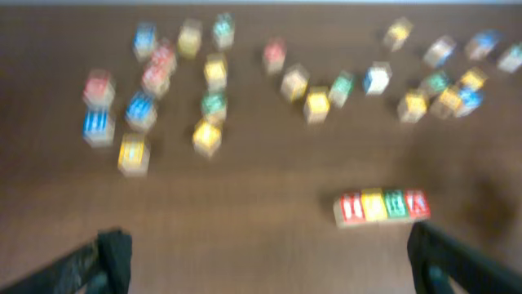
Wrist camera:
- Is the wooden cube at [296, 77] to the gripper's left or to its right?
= right
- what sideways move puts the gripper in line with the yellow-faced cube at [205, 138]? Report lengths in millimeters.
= 80 to the left
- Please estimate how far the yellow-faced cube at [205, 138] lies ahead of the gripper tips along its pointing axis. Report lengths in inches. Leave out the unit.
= 10.9
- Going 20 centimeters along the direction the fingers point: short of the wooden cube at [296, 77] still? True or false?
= true
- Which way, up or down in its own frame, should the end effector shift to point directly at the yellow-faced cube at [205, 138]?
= down
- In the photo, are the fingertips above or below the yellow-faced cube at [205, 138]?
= below
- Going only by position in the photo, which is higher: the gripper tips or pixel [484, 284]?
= the gripper tips
